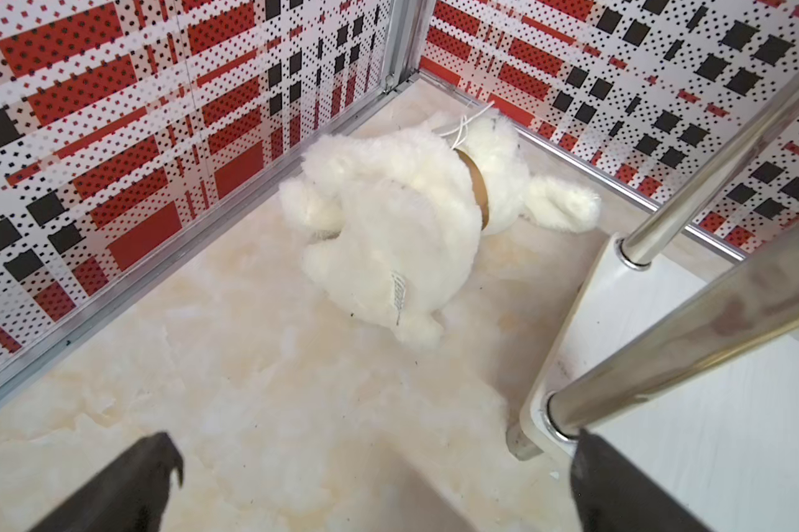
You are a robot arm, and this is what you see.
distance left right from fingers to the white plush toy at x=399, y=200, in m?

right by 0.023

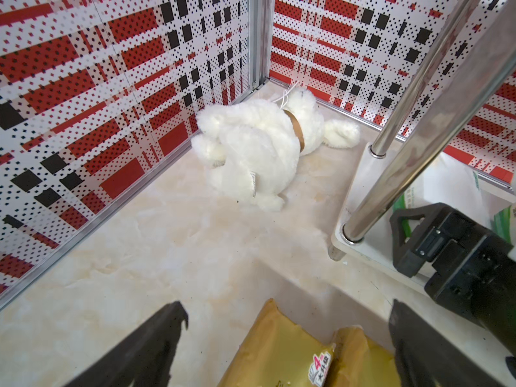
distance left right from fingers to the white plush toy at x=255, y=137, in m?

left by 0.035

